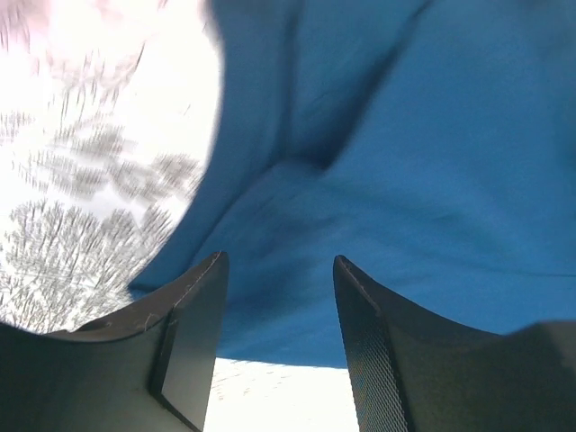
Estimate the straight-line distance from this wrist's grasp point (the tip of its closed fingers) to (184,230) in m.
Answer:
0.049

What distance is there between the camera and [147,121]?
14.6 centimetres

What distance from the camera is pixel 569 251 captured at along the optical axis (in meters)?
0.200

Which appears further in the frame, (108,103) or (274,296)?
(274,296)

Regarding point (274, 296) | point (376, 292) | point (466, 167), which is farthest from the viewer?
point (274, 296)

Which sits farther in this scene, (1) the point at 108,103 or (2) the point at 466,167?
(2) the point at 466,167

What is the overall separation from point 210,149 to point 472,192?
0.125 meters

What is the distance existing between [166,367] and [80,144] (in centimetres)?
11.2

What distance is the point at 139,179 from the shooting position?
0.155m

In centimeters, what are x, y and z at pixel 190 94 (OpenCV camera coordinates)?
(-3.7, -5.1, 14.5)

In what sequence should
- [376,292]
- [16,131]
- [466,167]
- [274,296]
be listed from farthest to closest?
[274,296] → [466,167] → [16,131] → [376,292]

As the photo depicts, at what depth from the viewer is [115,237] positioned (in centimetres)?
16.4

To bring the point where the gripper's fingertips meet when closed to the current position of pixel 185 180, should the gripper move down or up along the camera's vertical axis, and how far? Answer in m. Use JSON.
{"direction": "up", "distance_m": 0.035}

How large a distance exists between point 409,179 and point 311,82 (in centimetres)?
6.1

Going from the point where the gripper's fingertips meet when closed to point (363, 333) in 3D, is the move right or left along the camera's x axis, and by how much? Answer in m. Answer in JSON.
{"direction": "right", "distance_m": 0.023}

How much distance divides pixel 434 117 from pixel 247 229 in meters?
0.101

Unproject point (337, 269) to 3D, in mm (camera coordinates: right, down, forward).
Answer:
(22, 19, 134)

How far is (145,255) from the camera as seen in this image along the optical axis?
17.0 cm

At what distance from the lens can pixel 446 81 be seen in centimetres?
15.5

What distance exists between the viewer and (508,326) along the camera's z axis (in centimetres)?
22.2

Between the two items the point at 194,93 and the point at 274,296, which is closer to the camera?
the point at 194,93

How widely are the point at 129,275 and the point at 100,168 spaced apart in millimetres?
54

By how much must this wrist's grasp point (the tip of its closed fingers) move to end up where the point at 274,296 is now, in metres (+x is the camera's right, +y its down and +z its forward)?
(-0.002, 0.023, 0.037)

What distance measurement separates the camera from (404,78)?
151 millimetres

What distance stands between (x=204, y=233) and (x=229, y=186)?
0.085 feet

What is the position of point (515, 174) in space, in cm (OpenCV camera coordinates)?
(11.8, -2.3, 17.5)

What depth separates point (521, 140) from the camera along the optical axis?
17.1cm
